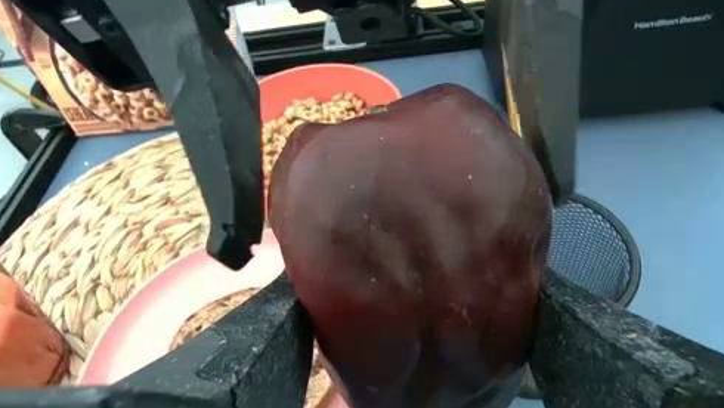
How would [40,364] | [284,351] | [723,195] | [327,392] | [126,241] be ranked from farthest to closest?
[126,241] > [723,195] > [40,364] > [327,392] > [284,351]

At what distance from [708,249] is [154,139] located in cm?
49.9

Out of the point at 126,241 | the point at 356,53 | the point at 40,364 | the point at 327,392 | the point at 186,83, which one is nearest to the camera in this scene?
the point at 186,83

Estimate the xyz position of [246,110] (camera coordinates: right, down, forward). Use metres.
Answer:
(-0.030, -0.025, 0.127)

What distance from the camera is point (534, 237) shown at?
0.08 metres

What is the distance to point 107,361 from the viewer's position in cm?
30.6

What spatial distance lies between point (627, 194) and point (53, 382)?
1.437 ft

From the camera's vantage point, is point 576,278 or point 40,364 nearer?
point 576,278

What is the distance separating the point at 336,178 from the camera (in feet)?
0.26

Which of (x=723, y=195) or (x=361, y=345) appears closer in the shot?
(x=361, y=345)

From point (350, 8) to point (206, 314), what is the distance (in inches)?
9.18

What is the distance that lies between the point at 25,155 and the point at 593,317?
0.64 metres

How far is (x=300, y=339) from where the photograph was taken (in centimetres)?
8.8

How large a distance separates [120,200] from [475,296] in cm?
43.4

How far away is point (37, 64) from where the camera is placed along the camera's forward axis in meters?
0.47

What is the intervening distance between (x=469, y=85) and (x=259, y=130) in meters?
0.40

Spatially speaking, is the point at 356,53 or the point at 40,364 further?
the point at 356,53

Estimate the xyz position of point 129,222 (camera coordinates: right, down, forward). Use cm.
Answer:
(-20.2, 1.6, 42.2)

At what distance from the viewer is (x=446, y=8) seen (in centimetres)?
55.7

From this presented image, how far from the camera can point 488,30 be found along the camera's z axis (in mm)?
474

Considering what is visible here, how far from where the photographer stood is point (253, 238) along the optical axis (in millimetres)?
107

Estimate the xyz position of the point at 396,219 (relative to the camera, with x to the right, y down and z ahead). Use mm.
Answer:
(6, 3, 78)

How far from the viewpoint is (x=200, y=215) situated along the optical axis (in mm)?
415
